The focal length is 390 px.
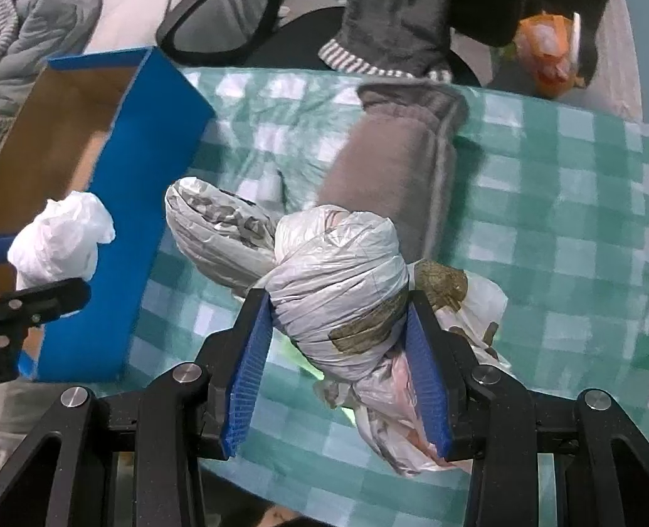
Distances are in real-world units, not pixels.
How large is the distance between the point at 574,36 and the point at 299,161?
67.9 centimetres

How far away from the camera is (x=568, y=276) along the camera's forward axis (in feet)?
0.831

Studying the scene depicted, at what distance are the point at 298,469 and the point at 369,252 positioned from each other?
246 millimetres

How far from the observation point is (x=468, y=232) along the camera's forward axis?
283mm

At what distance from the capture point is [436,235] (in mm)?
262

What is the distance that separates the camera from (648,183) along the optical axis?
241mm

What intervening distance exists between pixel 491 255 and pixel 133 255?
1.009 feet

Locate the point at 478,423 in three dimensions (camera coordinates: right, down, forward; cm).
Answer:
(3.0, 3.3, 6.9)

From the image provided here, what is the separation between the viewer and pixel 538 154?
276 mm

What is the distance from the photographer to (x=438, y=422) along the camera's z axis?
0.243 feet

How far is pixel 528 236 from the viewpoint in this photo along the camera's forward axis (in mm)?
268

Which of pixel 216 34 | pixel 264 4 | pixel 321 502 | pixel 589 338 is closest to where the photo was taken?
pixel 589 338

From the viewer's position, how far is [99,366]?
31.3cm

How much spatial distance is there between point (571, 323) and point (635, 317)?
0.059m

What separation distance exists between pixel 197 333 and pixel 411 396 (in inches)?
10.20

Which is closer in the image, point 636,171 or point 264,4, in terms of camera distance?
point 636,171

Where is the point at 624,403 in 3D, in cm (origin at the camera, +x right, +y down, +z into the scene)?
(22.6, 11.9, 21.7)

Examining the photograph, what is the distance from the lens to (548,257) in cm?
26.0

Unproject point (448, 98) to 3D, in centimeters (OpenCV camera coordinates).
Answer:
(8.8, -11.5, 24.6)

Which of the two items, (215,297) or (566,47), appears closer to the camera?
(215,297)

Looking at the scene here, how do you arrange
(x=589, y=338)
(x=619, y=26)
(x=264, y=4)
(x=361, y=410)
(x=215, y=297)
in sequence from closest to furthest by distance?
(x=361, y=410), (x=589, y=338), (x=215, y=297), (x=619, y=26), (x=264, y=4)

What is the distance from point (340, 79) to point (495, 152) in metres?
0.162

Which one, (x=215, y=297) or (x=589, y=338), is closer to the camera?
(x=589, y=338)
